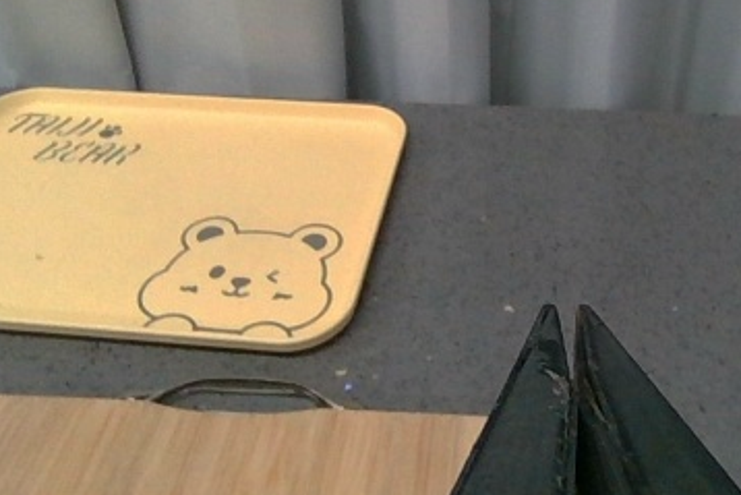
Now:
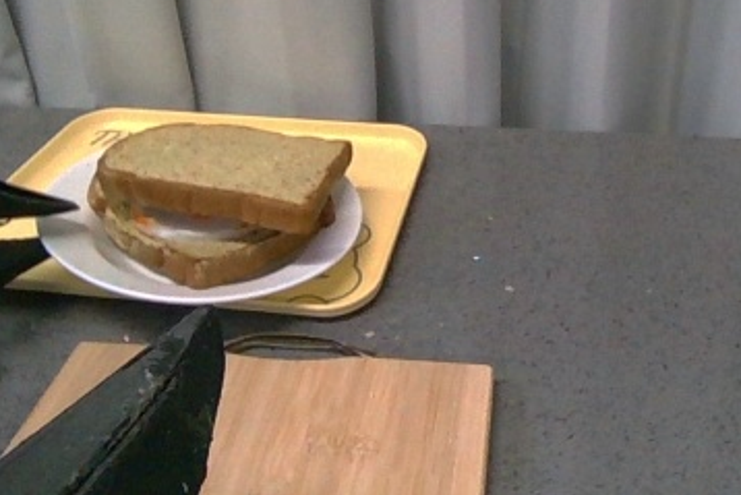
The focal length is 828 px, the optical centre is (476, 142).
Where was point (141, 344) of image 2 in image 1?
[57, 394]
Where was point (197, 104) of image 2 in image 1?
[137, 81]
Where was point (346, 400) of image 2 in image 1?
[313, 470]
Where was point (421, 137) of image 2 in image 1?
[399, 120]
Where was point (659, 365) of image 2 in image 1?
[694, 407]
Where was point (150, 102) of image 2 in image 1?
[80, 80]
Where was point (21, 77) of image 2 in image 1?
out of view
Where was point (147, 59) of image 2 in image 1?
[76, 30]
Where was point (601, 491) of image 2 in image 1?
out of view
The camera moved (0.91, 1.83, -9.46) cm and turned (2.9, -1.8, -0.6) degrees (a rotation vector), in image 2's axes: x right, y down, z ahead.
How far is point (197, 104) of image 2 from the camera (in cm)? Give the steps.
Same point in image 1: (137, 81)
Lens distortion: small
Without the rotation = (137, 81) rotated by (-2.9, 1.8, 0.6) degrees = (168, 120)
Parallax in x = 168 − 197 = -29 px
Pixels from centre = 168 − 476 = -308 px
Depth = (focal length × move right − pixels from centre × move ahead) / parallax = (828 × 0.91 − (-308) × (-9.46)) / (-29) = (753.48 − 2913.68) / (-29) = -2160.2 / (-29) = 74.5 cm
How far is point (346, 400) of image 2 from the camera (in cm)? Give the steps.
Same point in image 1: (313, 470)
Lens distortion: small
Without the rotation = (313, 470) rotated by (-2.9, 1.8, 0.6) degrees = (333, 516)
Parallax in y = 516 − 400 = 116 px
Pixels from centre = 516 − 142 = 374 px
Depth = (focal length × move down − pixels from centre × move ahead) / parallax = (828 × 1.83 − 374 × (-9.46)) / 116 = (1515.24 − (-3538.04)) / 116 = 5053.28 / 116 = 43.6 cm
